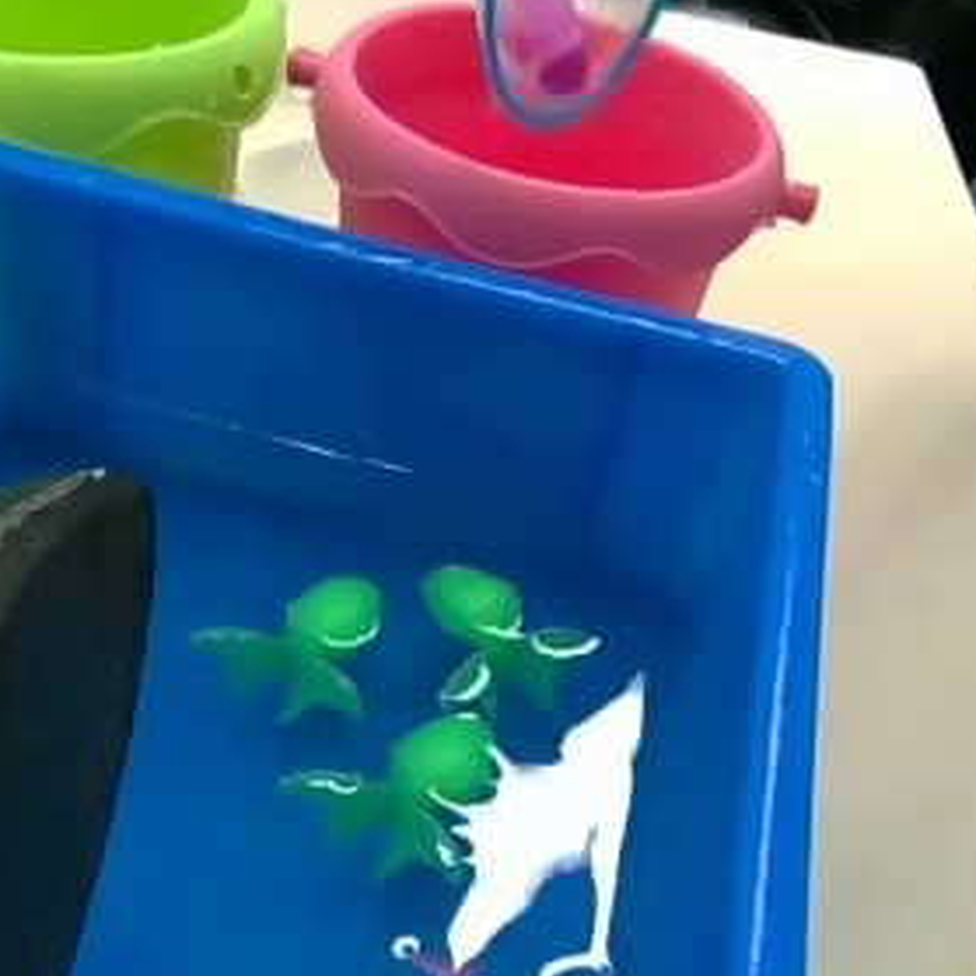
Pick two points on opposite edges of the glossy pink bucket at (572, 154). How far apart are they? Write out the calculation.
Real size: about 12.6 cm
Edges: (312, 92), (809, 212)
Size in pixels = sqrt((809 - 312)^2 + (212 - 92)^2) = 511 px
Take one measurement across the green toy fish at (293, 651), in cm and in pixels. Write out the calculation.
Real size: about 3.0 cm
Edges: (215, 655), (362, 648)
Size in pixels = sqrt((362 - 215)^2 + (655 - 648)^2) = 147 px
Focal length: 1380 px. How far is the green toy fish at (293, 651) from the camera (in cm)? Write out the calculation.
Depth = focal length * real size / size in pixels = 1380 * 3.0 / 147 = 28.2 cm
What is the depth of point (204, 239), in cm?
29.2
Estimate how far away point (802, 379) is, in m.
0.28
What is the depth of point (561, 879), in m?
0.26
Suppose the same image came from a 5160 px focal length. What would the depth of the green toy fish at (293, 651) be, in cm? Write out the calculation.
Depth = focal length * real size / size in pixels = 5160 * 3.0 / 147 = 105.3 cm
